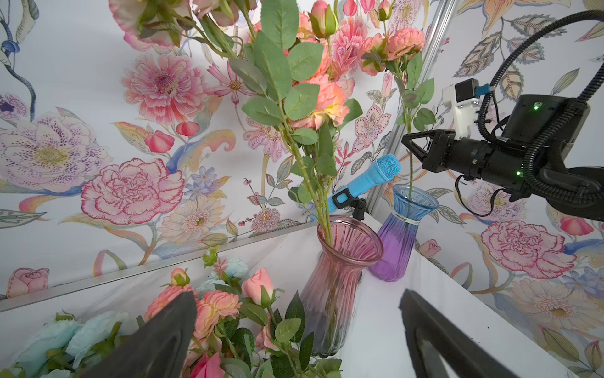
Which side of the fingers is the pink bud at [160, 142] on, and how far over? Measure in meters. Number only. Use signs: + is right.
-0.252

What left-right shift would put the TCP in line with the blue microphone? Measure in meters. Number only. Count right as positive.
0.164

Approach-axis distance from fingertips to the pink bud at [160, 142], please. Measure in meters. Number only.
0.313

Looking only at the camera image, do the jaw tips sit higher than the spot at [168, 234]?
no

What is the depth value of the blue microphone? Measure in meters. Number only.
0.415

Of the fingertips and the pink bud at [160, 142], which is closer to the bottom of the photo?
the fingertips

